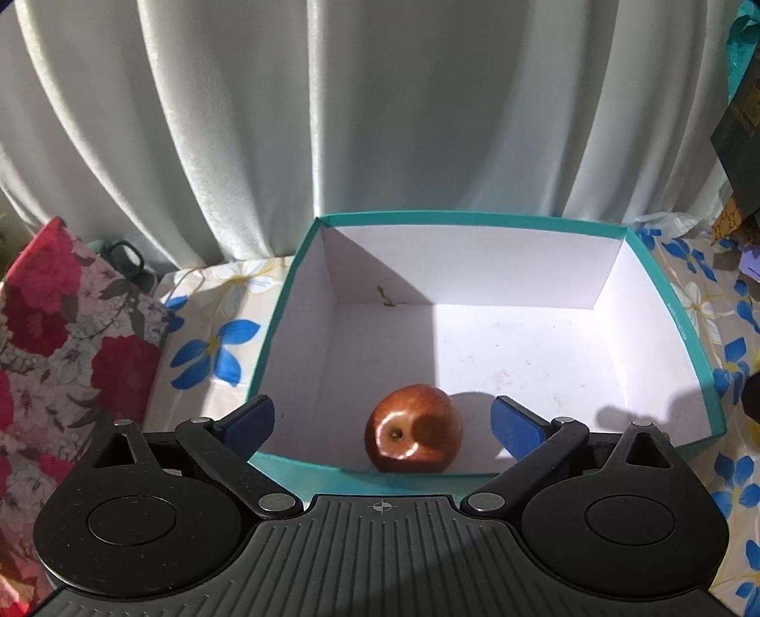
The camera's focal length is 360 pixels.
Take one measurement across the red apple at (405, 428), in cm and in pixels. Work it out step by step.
True span ≈ 6.4 cm
Opposite edges: (365, 428), (461, 428)
Apparent span = 461 - 365 = 96 px
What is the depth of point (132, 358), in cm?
29.4
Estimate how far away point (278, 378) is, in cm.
21.9
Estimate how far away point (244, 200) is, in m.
0.35
